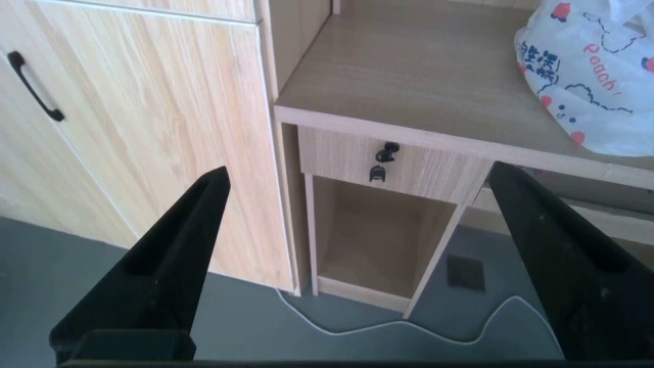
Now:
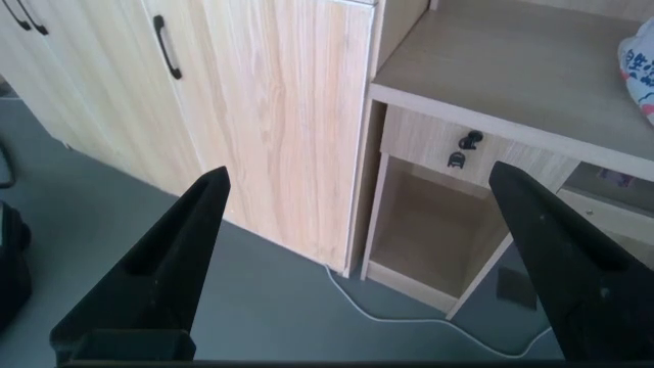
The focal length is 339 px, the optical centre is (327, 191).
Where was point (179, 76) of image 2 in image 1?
[61, 117]
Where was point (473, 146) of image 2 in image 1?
[391, 158]
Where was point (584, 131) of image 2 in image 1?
[493, 130]
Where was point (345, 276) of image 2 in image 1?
[297, 295]
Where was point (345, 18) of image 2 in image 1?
[230, 40]
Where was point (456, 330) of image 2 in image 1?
[414, 328]
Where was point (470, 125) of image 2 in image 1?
[384, 137]
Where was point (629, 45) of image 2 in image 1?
[523, 37]
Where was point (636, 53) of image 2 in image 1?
[528, 45]
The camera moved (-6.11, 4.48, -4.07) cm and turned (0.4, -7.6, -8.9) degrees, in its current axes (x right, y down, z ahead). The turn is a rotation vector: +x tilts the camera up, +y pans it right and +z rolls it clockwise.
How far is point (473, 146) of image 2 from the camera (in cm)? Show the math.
Same point in image 1: (391, 158)
Lens distortion: small
Without the rotation = (391, 158) rotated by (-0.4, 7.6, 8.9) degrees = (443, 173)
Disparity in x = 443 − 473 = -30 px
Pixels from centre = 443 − 327 = 116 px
Depth = (focal length × move right − pixels from centre × move ahead) / disparity = (339 × (-6.11) − 116 × (-4.07)) / (-30) = (-2071.29 − (-472.12)) / (-30) = -1599.17 / (-30) = 53.3 cm
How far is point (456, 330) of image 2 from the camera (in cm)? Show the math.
Same point in image 1: (414, 328)
Lens distortion: small
Without the rotation = (414, 328) rotated by (-0.4, 7.6, 8.9) degrees = (440, 352)
Disparity in y = 352 − 330 = 22 px
Pixels from centre = 352 − 191 = 161 px
Depth = (focal length × move down − pixels from centre × move ahead) / disparity = (339 × 4.48 − 161 × (-4.07)) / 22 = (1518.72 − (-655.27)) / 22 = 2173.99 / 22 = 98.8 cm
